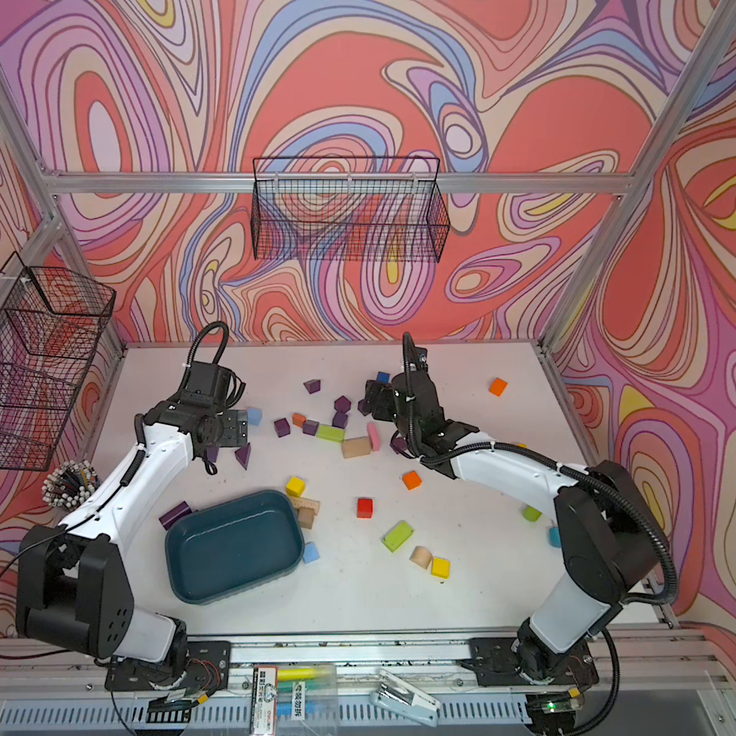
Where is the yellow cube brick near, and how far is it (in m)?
(441, 568), 0.850 m
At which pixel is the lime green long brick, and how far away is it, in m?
(336, 435), 1.040 m
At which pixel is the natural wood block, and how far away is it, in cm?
(353, 448), 101.7 cm
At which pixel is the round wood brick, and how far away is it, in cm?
(421, 555), 86.1 cm
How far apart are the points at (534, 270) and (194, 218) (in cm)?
81.4
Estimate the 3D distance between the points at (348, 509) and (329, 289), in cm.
54.6
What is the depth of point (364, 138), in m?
0.877
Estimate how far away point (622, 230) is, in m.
0.970
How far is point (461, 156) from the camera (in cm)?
90.3
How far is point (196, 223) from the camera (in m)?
0.998
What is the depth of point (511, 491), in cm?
57.4
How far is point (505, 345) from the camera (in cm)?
125.2
